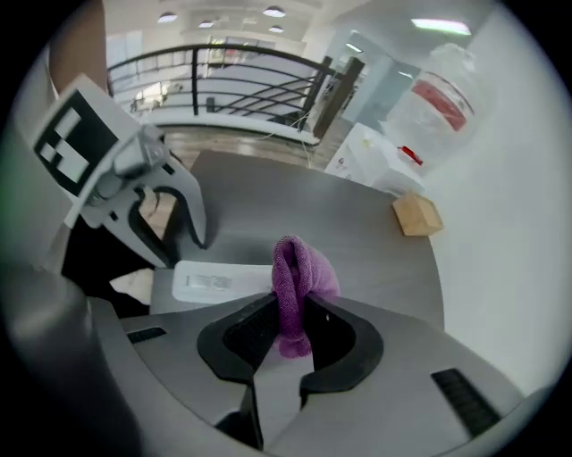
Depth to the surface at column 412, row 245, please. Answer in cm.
33.7cm.
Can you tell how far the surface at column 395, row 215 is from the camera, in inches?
14.4in.
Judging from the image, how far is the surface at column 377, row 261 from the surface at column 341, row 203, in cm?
15.4cm.
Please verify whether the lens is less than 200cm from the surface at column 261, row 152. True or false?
True.
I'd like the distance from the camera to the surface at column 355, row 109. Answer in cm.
283.4cm.
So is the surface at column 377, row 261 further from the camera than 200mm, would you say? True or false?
True.
